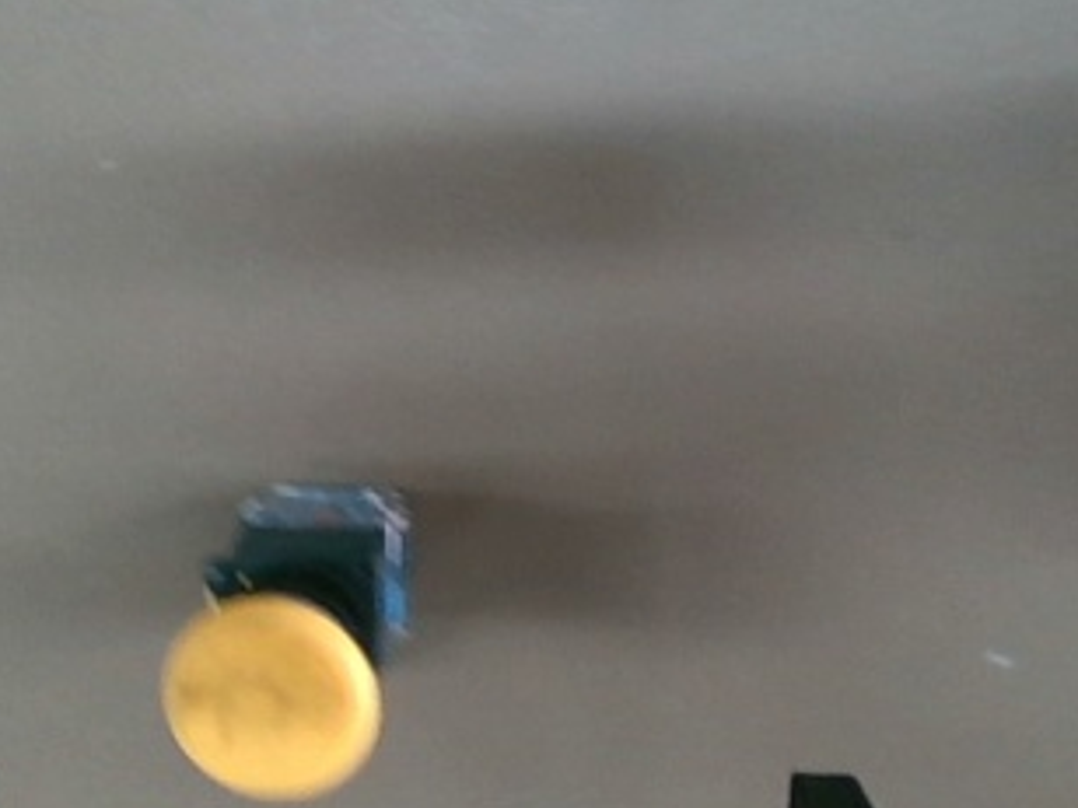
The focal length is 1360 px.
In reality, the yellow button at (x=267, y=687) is 4 cm wide.
